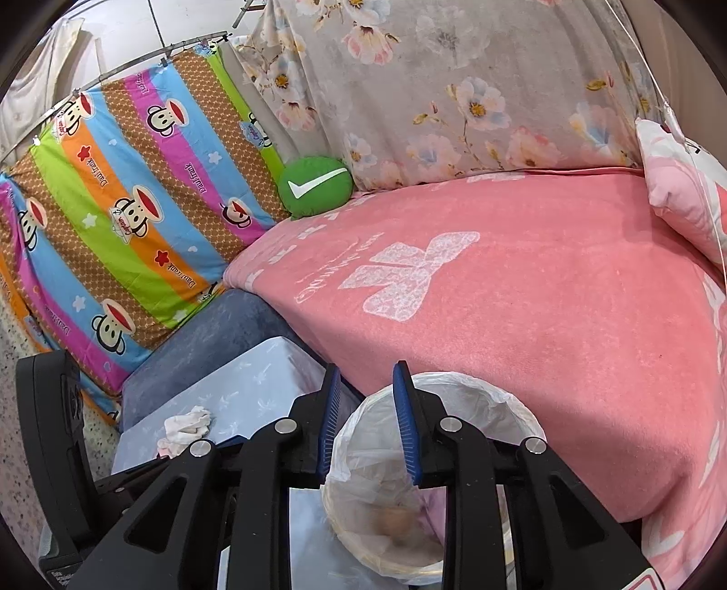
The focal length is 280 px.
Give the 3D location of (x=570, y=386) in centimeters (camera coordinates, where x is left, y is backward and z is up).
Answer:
(-21.0, -22.4, -8.3)

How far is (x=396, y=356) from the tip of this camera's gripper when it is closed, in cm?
27.8

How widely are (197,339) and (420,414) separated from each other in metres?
0.977

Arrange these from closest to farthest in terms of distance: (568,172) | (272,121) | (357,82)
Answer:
1. (568,172)
2. (357,82)
3. (272,121)

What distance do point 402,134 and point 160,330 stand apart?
1205 mm

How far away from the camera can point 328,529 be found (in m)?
0.237

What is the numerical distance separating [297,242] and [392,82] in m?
0.649

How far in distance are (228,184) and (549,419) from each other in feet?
4.261

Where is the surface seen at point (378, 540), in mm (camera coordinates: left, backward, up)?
(-14, -230, -259)

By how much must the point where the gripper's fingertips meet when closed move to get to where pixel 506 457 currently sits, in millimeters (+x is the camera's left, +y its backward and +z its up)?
(-42, 61, -10)

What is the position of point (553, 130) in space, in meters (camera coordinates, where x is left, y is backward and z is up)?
(-0.495, -0.509, 0.460)

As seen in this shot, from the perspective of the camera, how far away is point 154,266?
873mm

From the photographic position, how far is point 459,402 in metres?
0.345

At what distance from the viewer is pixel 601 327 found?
0.246 meters

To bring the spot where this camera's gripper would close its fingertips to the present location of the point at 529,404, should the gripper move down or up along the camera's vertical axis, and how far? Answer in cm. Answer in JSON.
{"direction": "down", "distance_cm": 6.9}

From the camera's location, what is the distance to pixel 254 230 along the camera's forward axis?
118.0 cm

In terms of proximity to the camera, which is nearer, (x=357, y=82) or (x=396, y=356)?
(x=396, y=356)

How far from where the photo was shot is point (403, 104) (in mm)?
740

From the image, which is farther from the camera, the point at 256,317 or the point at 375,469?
the point at 256,317

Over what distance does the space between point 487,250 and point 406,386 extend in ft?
1.422

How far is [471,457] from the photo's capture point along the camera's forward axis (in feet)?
0.213

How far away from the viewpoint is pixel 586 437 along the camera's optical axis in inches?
7.96

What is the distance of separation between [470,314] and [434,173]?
2.403 ft

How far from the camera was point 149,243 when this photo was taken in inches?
32.93

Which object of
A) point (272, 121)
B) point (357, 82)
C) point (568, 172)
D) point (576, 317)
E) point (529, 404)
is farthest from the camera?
point (272, 121)

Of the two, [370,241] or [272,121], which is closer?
[370,241]

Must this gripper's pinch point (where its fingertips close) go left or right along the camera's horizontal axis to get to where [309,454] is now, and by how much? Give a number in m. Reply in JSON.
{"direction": "left", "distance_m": 0.018}
